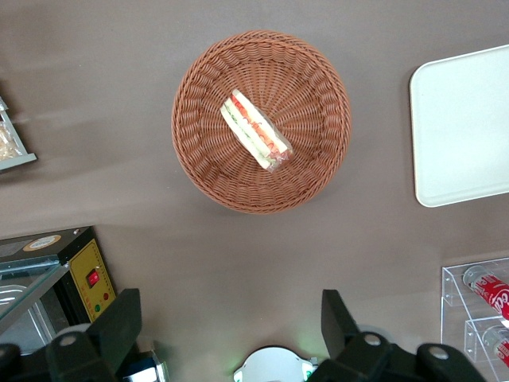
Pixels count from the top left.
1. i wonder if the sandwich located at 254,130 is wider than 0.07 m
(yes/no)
no
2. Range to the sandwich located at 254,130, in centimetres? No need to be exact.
Close to 46 cm.
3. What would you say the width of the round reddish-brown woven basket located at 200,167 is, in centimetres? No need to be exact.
Around 29 cm across.
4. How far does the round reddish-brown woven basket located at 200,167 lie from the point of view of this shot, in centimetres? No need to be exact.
The depth is 55 cm.
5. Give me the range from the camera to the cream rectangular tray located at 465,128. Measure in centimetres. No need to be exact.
Depth: 56 cm.
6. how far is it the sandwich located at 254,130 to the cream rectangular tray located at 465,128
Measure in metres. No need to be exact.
Roughly 0.39 m in a straight line.
